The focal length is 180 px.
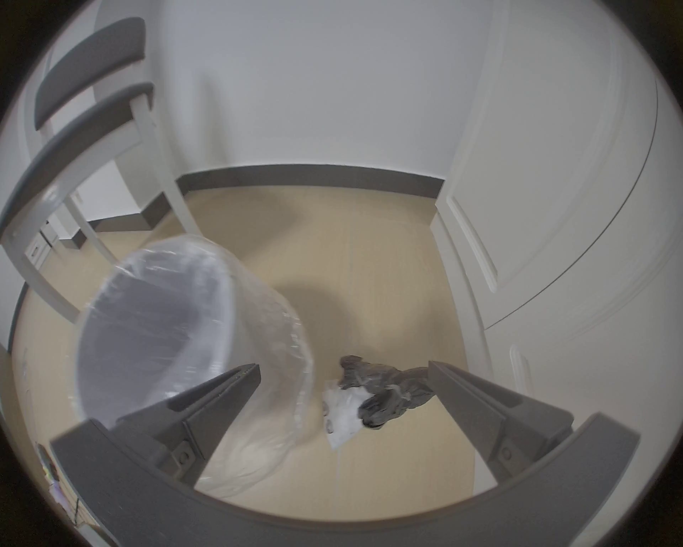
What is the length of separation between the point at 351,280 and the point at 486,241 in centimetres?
30.0

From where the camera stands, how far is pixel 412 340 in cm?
35.3

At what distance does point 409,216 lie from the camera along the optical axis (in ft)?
2.017

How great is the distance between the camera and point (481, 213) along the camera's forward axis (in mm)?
303

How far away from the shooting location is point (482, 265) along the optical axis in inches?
11.79

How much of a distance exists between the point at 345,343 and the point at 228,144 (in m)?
0.808

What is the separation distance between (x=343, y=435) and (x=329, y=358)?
0.451ft

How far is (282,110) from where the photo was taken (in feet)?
1.549

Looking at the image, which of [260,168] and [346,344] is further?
[260,168]

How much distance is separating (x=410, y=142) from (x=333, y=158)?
28.4cm

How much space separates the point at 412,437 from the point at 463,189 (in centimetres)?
52.1

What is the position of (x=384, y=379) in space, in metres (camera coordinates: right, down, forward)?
(0.050, 0.125, 0.198)

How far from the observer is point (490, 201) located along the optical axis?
0.272 m

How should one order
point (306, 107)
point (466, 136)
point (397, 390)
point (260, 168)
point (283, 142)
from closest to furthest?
point (397, 390), point (466, 136), point (306, 107), point (283, 142), point (260, 168)

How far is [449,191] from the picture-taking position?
42.7 centimetres

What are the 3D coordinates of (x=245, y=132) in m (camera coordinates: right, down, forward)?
(-0.352, -0.521, 0.526)

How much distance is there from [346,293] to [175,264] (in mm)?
325

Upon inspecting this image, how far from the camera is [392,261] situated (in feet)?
1.576

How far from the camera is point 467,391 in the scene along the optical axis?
0.190 ft

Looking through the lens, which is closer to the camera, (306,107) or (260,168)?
(306,107)

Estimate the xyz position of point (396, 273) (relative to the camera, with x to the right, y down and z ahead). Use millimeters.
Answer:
(140, -3, 458)

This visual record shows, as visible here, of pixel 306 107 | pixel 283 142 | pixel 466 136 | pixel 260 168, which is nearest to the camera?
pixel 466 136

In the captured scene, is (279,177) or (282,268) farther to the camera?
(279,177)
